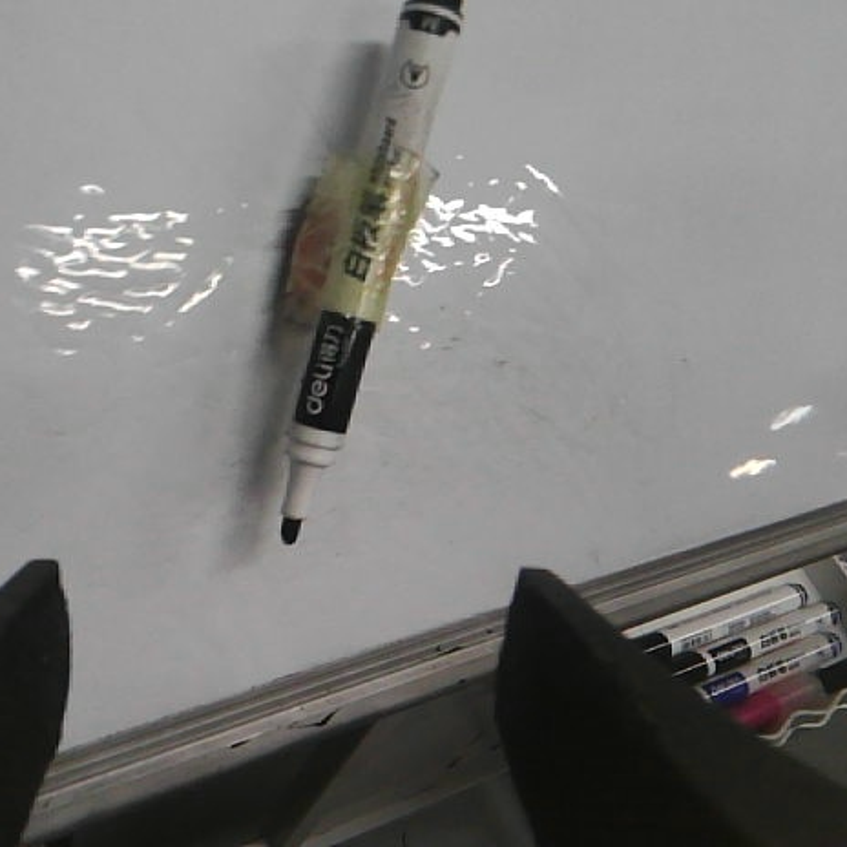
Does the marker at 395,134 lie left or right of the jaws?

Right.

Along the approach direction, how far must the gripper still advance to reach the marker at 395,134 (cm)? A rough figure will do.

11 cm.

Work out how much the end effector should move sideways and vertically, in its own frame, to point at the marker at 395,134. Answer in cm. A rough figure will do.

Right 2 cm and up 5 cm.

